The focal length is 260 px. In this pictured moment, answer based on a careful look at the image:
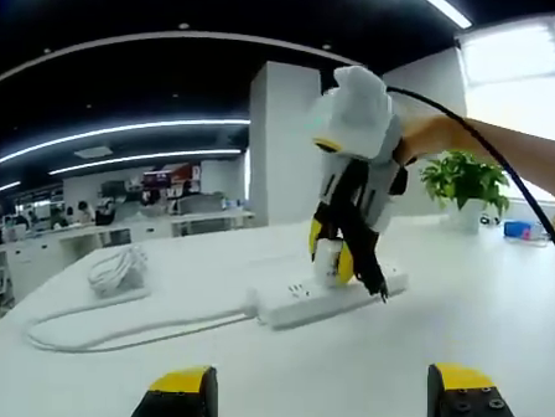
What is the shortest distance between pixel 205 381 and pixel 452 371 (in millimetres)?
103

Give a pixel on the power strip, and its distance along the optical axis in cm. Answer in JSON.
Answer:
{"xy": [322, 295], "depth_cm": 26.4}

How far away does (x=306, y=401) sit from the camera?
0.444ft

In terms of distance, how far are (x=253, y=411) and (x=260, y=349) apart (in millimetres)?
77

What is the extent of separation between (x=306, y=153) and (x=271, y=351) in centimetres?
301.1

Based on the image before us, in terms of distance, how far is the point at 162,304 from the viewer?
315 millimetres

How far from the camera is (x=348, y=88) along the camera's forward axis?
186 mm

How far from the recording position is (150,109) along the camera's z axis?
4.033 m

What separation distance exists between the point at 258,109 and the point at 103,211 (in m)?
2.182

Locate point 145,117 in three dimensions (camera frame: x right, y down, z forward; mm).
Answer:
(-2444, -1722, 4194)

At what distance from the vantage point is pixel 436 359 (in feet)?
0.504

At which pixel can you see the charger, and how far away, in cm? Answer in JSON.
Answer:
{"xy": [332, 262], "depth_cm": 26.9}

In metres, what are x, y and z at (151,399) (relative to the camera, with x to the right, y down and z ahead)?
(-0.050, 0.066, 0.070)

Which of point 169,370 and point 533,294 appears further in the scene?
point 533,294

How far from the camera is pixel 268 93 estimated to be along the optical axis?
289.9cm

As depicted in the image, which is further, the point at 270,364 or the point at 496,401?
the point at 270,364

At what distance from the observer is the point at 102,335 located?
221mm

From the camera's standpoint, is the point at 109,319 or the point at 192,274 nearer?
the point at 109,319

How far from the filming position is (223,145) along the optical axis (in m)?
5.491
